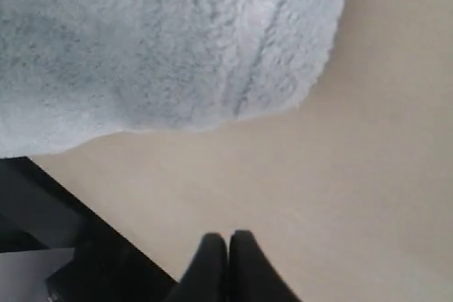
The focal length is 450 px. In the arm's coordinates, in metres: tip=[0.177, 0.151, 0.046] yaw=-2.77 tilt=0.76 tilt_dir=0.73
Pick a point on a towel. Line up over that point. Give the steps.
Towel: at (144, 35)
Going straight down, the gripper lands at: (331, 173)
Offset right in the picture: about -0.048 m
Offset up in the picture: about 0.045 m
Picture right, in the arm's axes = (cos(yaw), sin(yaw)) = (cos(-2.77), sin(-2.77)) = (-0.932, -0.363)
Picture up, in the arm's axes = (-sin(yaw), cos(yaw)) = (0.363, -0.932)
Move = offset right * picture right + offset up * picture up = -0.048 * (-0.932, -0.363) + 0.045 * (0.363, -0.932) = (0.061, -0.025) m
Goal = tip + move = (0.177, 0.151) + (0.061, -0.025) = (0.238, 0.126) m
Distance to move = sqrt(0.061^2 + (-0.025)^2) = 0.066 m
Lined up before moving (within 0.02 m)? 0.066 >= 0.02, so no
